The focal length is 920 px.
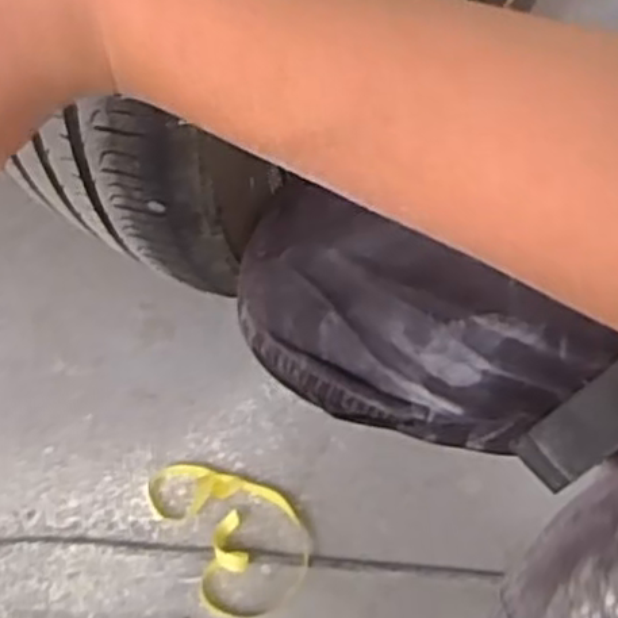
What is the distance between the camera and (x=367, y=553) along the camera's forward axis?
65.8 cm

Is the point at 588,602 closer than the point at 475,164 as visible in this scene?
Yes

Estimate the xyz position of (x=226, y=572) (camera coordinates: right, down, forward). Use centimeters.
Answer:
(-5.7, 17.9, 63.6)

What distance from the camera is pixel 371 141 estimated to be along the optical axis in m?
0.235

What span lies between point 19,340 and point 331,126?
54.5 cm

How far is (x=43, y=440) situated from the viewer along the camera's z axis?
0.675m

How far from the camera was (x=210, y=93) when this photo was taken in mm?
230

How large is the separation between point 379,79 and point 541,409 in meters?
0.269

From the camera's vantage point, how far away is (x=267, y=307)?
1.597 ft

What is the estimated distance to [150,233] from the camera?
1.628ft

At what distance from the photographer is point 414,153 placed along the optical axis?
9.32 inches

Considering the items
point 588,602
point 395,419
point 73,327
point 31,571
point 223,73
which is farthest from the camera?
point 73,327

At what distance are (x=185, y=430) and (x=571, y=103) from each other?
1.645 feet

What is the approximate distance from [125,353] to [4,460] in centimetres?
12.3

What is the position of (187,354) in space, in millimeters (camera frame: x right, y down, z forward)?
(-97, 36, 733)

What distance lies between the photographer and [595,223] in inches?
9.35

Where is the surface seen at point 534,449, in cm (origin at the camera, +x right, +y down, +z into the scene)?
(11.1, 6.9, 46.6)

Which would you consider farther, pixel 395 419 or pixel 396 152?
pixel 395 419

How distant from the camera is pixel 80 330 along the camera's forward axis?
733mm

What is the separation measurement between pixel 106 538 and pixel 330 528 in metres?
0.158

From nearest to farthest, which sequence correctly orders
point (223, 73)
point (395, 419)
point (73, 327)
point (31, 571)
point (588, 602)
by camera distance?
point (588, 602), point (223, 73), point (395, 419), point (31, 571), point (73, 327)

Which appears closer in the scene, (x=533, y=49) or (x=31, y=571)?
(x=533, y=49)

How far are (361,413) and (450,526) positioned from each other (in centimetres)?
22.2
